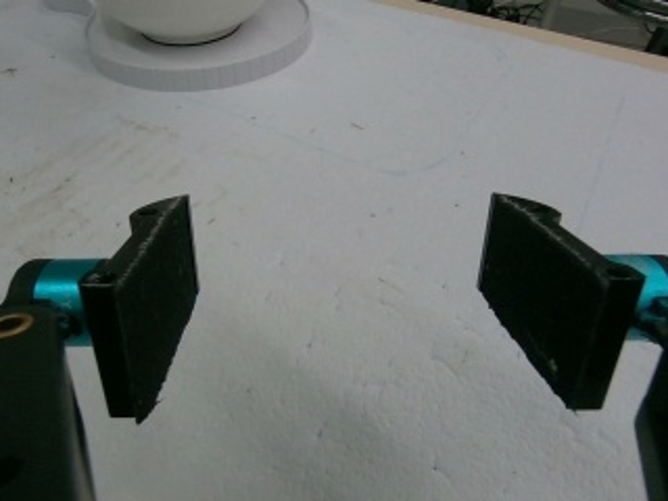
| depth at the spot at (278, 312) | 176 mm |
| the spot at (11, 126) to the spot at (658, 209) straight line | 350 mm |
| the spot at (59, 107) z-depth | 271 mm |
| lens-to-spot at (358, 460) distance | 142 mm |
